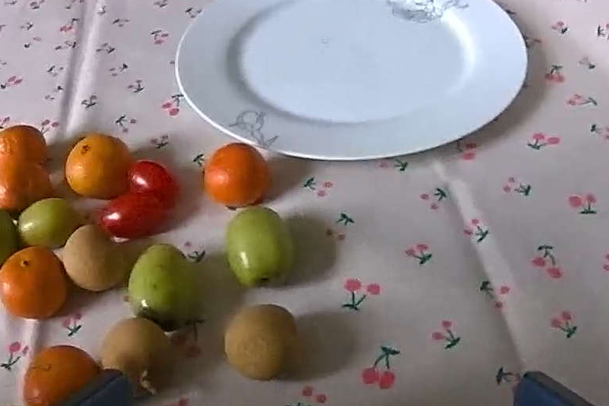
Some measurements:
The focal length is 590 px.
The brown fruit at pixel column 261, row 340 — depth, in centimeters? around 20.1 cm
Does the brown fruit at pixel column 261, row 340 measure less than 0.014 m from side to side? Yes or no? no
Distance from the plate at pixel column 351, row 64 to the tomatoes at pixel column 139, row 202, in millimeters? around 147 mm
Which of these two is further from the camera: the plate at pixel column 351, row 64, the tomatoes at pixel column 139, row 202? the plate
